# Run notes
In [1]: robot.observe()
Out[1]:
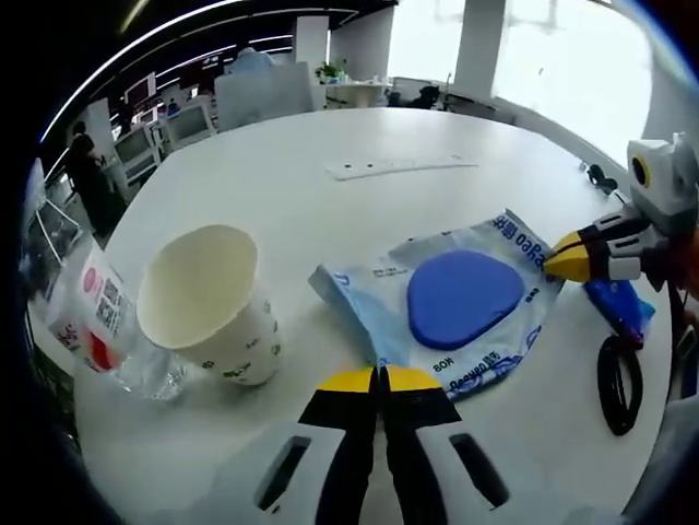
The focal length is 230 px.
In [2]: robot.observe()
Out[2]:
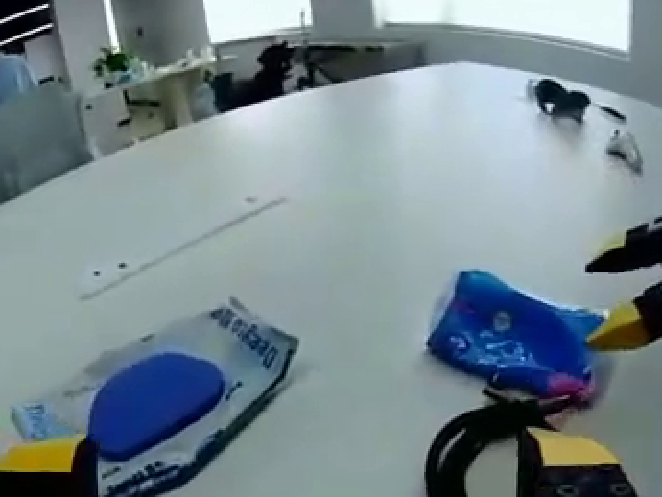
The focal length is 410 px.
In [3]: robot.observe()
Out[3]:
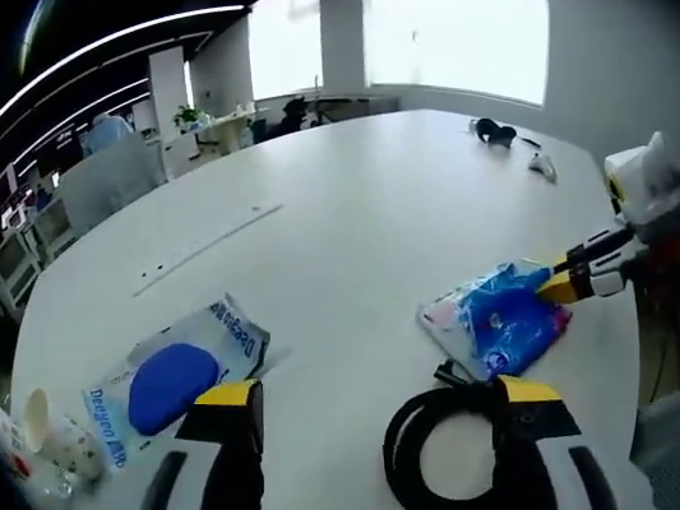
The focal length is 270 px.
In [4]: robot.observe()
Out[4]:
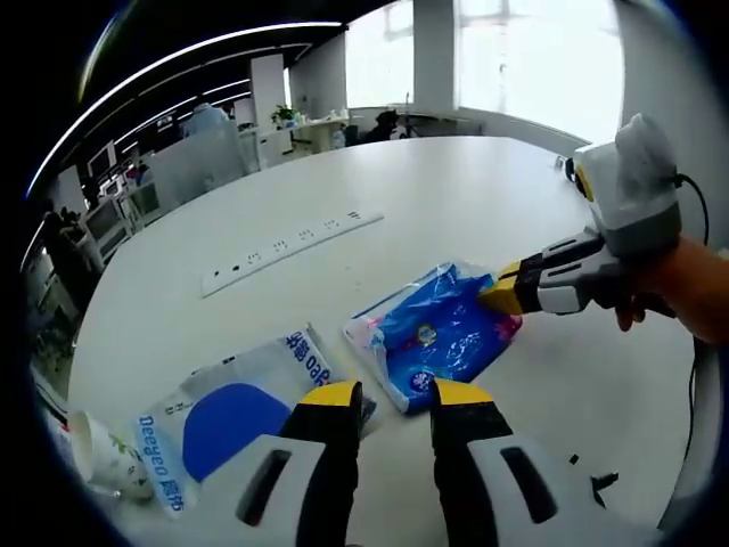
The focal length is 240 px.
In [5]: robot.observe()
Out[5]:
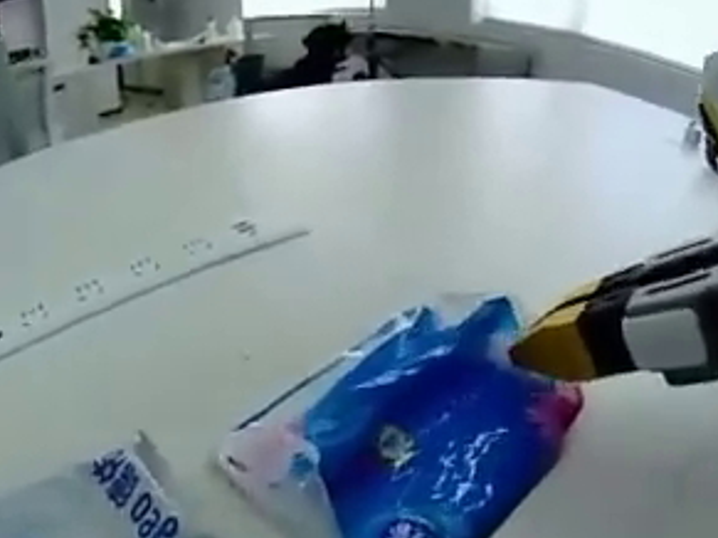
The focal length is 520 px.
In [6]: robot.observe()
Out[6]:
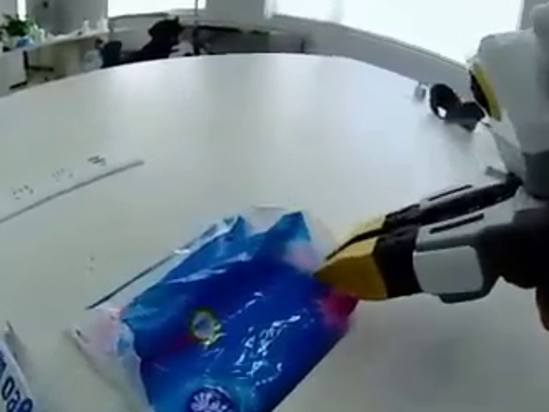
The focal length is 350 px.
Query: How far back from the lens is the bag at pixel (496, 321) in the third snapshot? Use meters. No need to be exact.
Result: Around 0.20 metres.
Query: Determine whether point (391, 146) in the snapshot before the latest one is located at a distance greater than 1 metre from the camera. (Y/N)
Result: N
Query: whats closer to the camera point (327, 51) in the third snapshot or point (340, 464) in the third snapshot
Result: That's point (340, 464) in the third snapshot.
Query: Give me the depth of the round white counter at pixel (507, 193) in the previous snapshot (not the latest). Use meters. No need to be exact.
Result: Approximately 0.49 metres.
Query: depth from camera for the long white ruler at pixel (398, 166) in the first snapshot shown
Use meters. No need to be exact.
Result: The long white ruler at pixel (398, 166) in the first snapshot shown sits about 0.34 metres away.
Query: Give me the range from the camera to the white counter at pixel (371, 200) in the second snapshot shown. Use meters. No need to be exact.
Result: Looks like 0.52 metres.
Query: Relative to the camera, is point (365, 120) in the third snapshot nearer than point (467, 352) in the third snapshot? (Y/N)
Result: N
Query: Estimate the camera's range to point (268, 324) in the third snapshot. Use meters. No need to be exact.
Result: About 0.26 metres.
